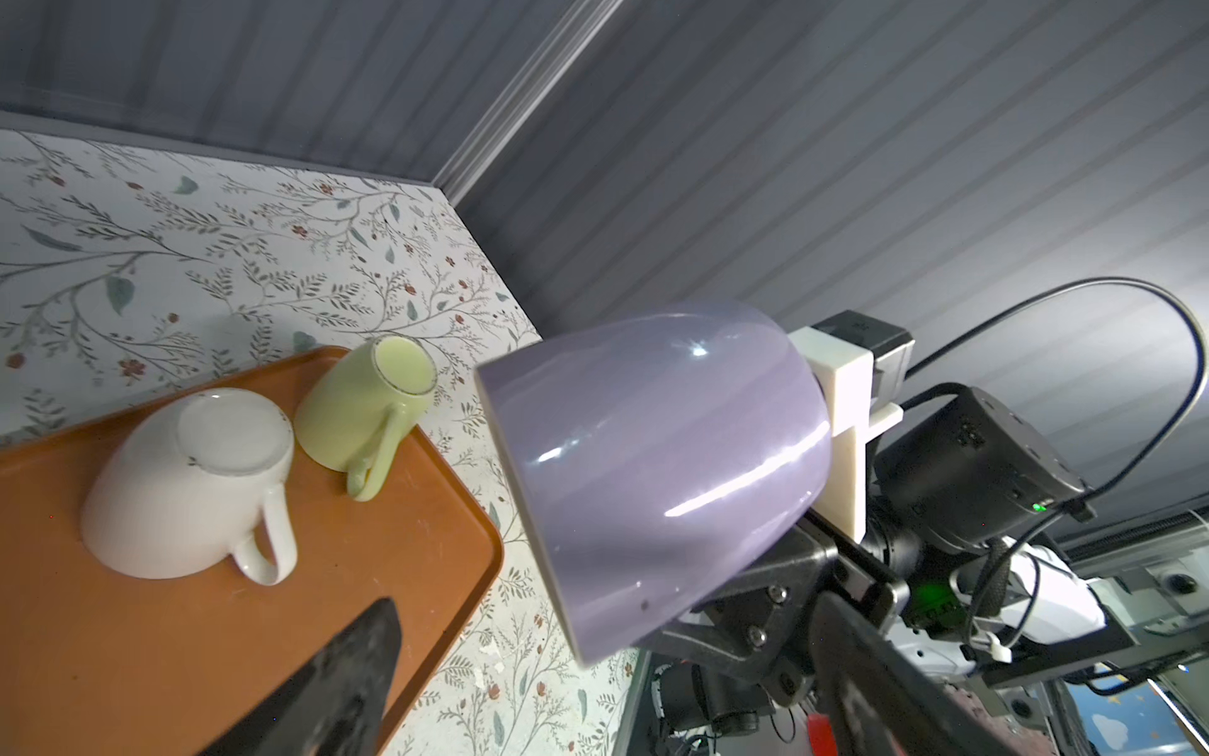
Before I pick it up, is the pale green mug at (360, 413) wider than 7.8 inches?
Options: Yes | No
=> No
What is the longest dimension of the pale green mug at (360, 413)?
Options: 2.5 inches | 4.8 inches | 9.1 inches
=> 4.8 inches
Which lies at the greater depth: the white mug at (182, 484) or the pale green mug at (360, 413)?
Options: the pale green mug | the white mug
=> the pale green mug
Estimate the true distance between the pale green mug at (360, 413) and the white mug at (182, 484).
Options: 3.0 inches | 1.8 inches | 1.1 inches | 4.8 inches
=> 4.8 inches
